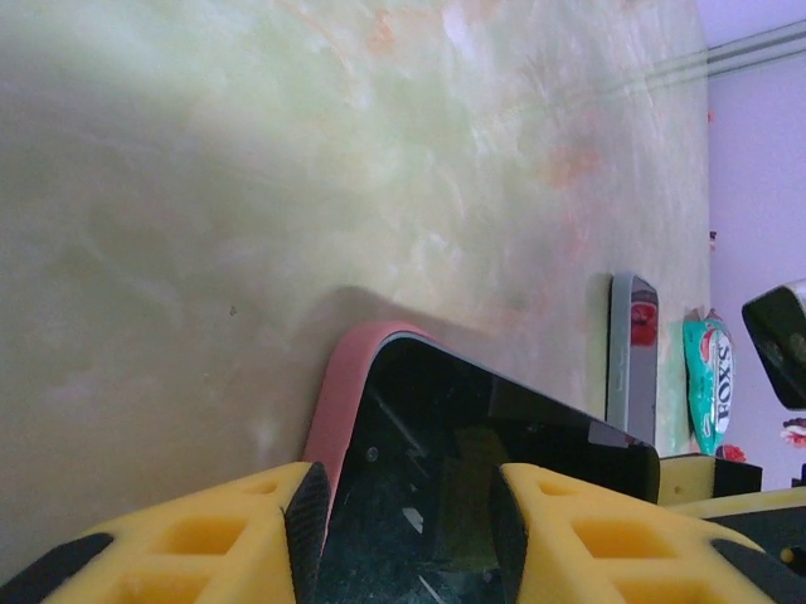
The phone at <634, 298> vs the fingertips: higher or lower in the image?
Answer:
Higher
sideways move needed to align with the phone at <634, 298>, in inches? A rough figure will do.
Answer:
Right 5 inches
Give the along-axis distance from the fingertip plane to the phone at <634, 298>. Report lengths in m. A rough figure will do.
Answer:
0.18 meters
